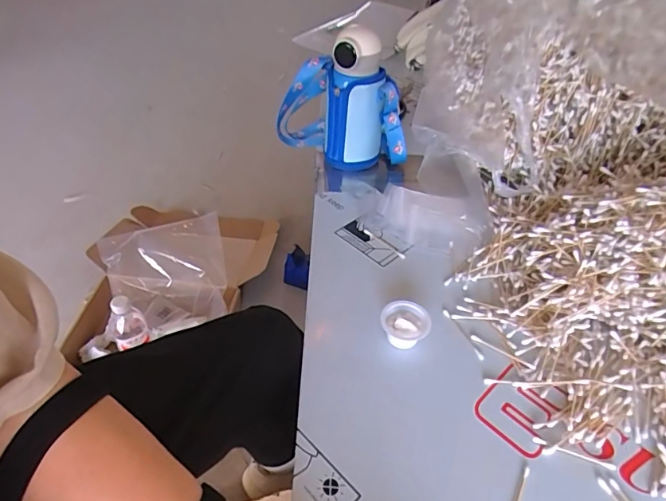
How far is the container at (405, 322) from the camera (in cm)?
51.4
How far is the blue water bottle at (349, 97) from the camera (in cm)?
73.9
